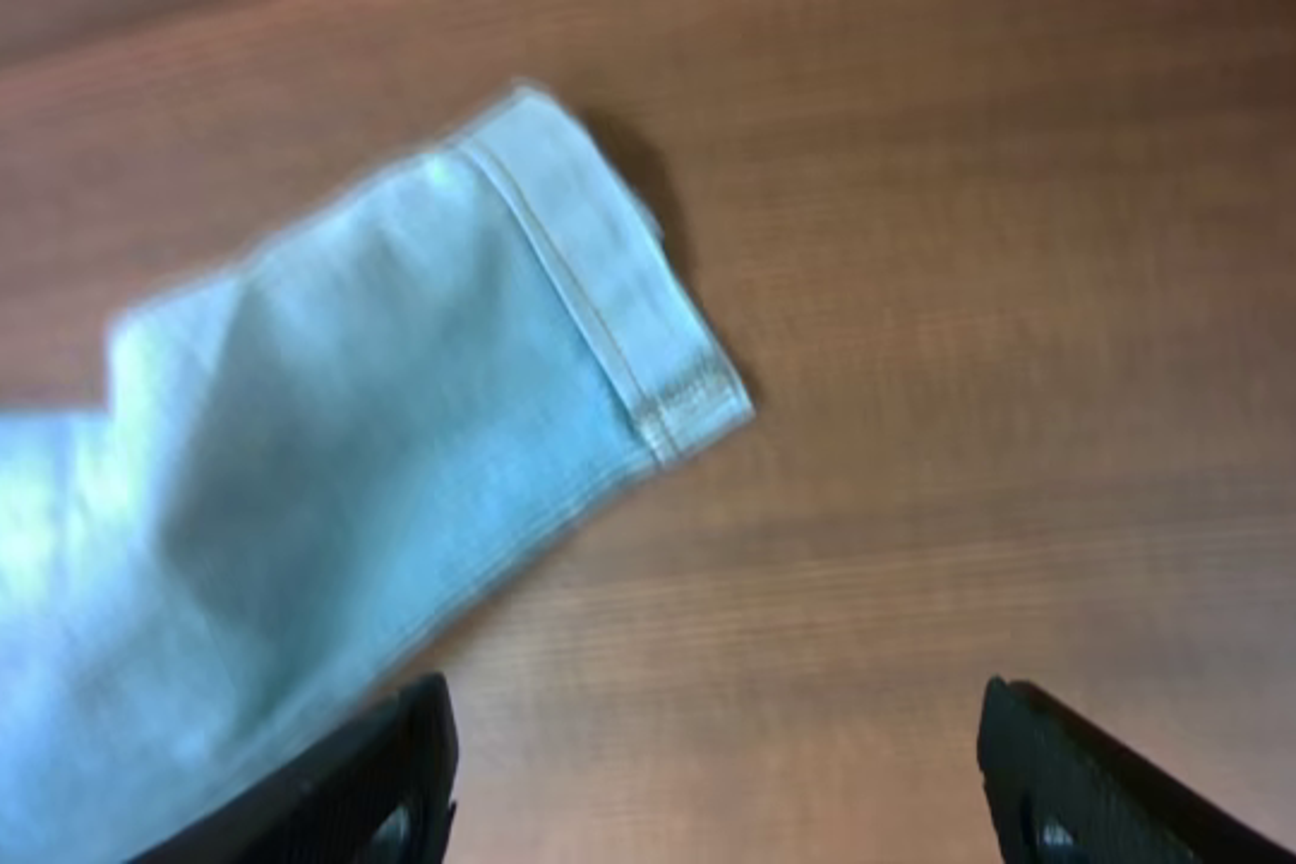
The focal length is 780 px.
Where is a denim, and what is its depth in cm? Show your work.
Location: (402, 387)
Opposite edges: (148, 303), (398, 661)
Apparent span = √((398 − 148)² + (661 − 303)²) = 437 px
Physical span ≈ 13.9 cm
Depth = focal length × physical span / apparent span = 780 × 13.9 / 437 = 24.8 cm
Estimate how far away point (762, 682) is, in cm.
23.1
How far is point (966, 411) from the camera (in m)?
0.232
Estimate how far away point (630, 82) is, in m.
0.254
